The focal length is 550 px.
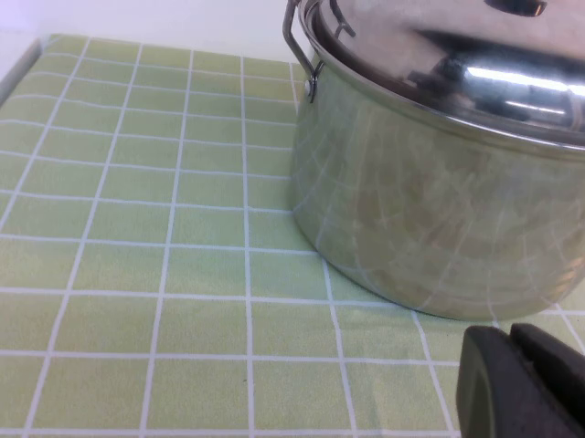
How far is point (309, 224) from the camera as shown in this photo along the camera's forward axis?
13.43 inches

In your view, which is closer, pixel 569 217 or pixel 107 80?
pixel 569 217

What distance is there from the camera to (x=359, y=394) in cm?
27.8

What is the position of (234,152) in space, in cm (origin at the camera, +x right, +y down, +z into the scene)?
(-4.3, -5.8, 43.1)

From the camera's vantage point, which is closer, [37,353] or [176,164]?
[37,353]

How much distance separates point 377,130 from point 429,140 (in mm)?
26

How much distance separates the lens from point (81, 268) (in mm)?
314

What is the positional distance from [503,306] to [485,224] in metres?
0.074

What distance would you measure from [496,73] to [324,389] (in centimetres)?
16.8

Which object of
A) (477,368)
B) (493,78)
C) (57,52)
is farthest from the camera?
(57,52)

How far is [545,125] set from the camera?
0.233 m

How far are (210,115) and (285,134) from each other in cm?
6.7

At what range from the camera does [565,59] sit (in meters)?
0.237

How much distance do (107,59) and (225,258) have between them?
286 mm

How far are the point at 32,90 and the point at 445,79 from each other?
35.6 centimetres

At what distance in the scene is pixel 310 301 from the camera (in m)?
0.321

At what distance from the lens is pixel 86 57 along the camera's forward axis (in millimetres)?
516

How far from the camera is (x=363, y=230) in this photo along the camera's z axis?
0.304 metres

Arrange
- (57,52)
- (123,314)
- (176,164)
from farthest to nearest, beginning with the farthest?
(57,52) → (176,164) → (123,314)

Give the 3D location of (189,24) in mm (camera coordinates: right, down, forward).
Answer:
(-98, -199, 546)

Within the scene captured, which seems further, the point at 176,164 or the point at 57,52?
the point at 57,52

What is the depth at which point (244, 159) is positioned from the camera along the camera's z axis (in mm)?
427

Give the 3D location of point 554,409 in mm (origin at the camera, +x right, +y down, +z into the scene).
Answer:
(38, 26, 80)
